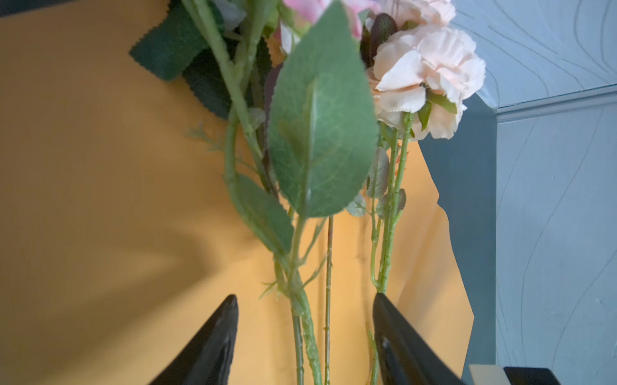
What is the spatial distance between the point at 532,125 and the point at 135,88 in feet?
2.27

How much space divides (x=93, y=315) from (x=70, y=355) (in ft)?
0.04

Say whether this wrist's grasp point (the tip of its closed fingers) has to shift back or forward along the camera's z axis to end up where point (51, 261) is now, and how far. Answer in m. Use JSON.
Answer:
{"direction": "back", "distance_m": 0.020}

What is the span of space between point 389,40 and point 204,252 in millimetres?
147

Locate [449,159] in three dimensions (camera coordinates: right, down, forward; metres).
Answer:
(0.208, -0.036, 0.314)

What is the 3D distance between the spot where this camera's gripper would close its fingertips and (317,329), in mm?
72

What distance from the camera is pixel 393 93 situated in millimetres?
125

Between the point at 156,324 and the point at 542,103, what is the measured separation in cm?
70.4

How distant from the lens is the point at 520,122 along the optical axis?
48.6 centimetres

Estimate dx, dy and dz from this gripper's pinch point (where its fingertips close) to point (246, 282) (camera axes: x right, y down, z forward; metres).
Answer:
(-0.032, -0.001, 0.024)

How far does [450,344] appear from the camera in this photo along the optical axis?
31.8 centimetres

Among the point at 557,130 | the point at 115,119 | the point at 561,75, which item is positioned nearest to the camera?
the point at 115,119

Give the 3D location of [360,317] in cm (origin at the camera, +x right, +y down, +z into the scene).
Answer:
(4.5, 10.3, 18.2)

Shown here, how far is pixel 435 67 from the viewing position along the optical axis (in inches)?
4.89

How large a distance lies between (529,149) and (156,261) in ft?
2.27

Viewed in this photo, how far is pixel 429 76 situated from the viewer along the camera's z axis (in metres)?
0.12

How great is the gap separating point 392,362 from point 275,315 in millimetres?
73

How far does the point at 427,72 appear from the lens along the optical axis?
123 millimetres

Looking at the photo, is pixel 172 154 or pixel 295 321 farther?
pixel 295 321

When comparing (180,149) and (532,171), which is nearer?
(180,149)

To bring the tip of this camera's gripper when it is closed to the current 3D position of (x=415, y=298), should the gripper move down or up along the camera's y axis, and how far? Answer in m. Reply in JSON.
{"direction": "down", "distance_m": 0.069}

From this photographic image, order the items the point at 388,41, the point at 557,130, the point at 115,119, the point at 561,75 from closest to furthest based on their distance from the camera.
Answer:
the point at 115,119 → the point at 388,41 → the point at 561,75 → the point at 557,130

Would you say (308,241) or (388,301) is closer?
(388,301)

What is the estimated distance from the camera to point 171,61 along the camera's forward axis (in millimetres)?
91

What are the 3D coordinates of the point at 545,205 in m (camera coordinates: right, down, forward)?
(0.518, 0.040, 0.468)

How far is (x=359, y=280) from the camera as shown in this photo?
18.0 centimetres

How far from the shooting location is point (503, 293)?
520 millimetres
